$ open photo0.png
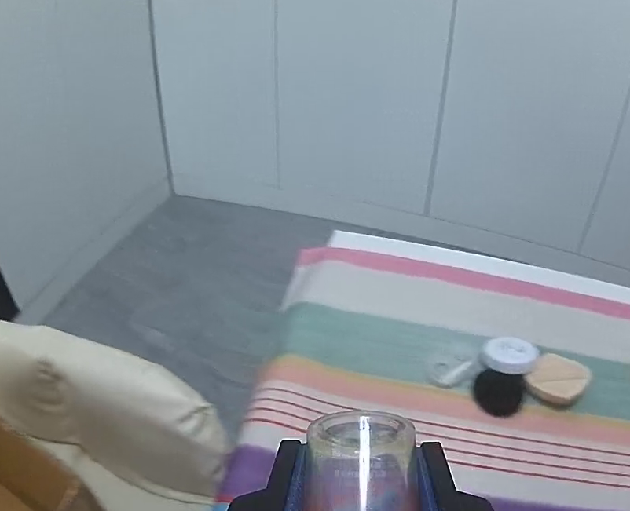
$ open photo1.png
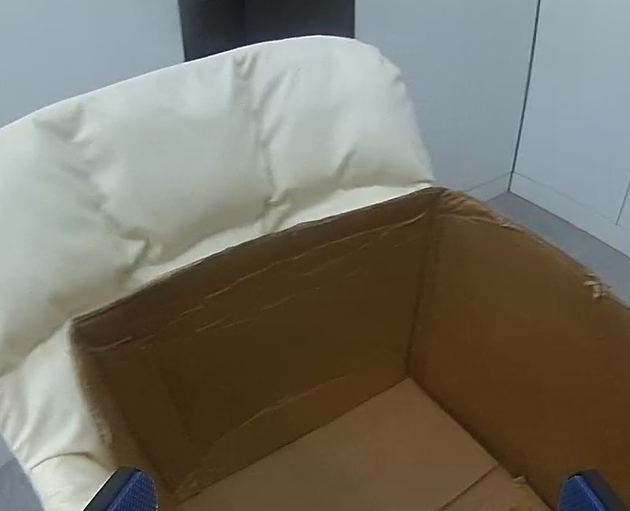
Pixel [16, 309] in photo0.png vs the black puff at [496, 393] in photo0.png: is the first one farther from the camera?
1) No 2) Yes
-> 2) Yes
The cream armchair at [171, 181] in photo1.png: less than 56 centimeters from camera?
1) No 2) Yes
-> 2) Yes
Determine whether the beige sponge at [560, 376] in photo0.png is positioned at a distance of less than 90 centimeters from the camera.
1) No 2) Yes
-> 2) Yes
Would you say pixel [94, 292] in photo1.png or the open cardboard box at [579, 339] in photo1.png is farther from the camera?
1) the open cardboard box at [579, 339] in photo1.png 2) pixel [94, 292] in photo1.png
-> 2) pixel [94, 292] in photo1.png
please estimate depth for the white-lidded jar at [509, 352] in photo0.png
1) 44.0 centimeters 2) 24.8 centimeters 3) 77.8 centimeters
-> 1) 44.0 centimeters
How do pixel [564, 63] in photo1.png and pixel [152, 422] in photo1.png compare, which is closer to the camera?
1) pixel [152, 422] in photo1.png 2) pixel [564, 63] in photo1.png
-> 1) pixel [152, 422] in photo1.png
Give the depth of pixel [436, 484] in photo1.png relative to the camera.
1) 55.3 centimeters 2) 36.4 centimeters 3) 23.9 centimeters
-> 2) 36.4 centimeters
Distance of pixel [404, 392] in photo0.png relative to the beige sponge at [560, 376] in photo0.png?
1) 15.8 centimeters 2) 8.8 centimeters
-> 1) 15.8 centimeters
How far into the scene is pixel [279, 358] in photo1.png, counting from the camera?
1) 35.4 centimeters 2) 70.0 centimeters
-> 1) 35.4 centimeters
